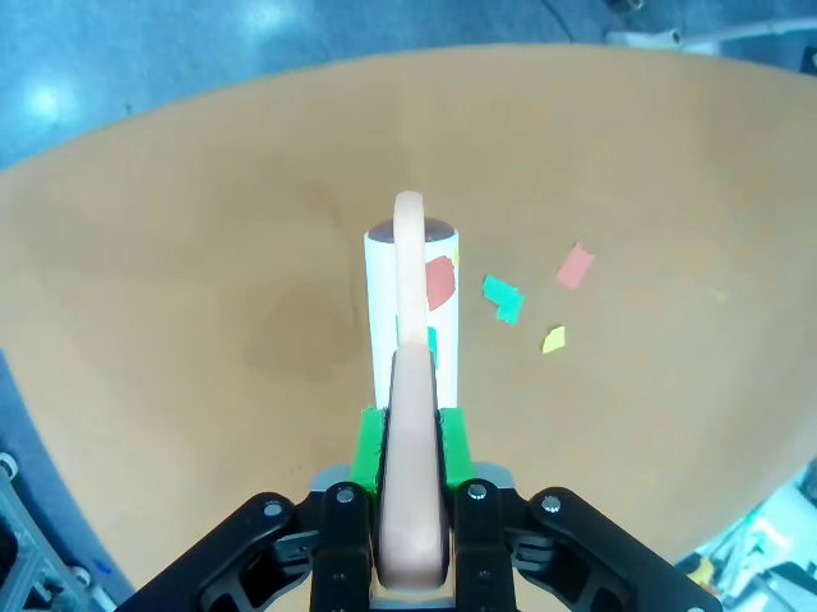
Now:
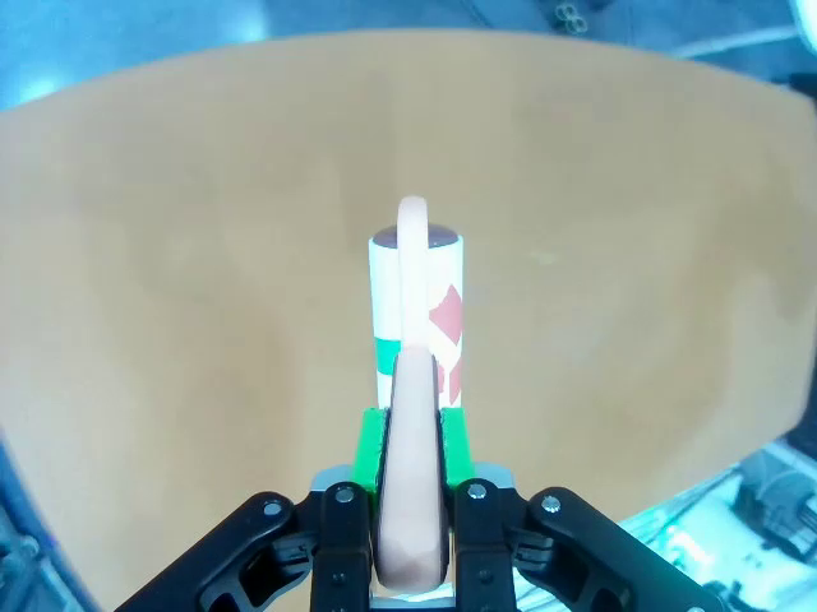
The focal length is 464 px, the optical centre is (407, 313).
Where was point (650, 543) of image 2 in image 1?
[731, 532]
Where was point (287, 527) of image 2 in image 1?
on the gripper
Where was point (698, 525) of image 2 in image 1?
[775, 512]
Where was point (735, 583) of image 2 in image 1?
[811, 564]
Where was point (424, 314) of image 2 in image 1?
moved
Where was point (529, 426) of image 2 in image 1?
[681, 458]
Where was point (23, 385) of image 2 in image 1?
[134, 499]
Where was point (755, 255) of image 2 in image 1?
out of view
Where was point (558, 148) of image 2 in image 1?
[729, 184]
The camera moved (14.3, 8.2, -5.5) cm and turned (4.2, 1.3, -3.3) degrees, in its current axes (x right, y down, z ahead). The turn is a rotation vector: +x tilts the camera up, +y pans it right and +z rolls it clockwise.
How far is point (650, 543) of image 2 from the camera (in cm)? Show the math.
In image 1: (731, 532)
Lens distortion: too large to triangulate
Estimated depth ≈ 70.6 cm
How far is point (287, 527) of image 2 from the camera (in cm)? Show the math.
In image 1: it moves with the camera, so can't triangulate
Estimated depth ≈ 9.7 cm
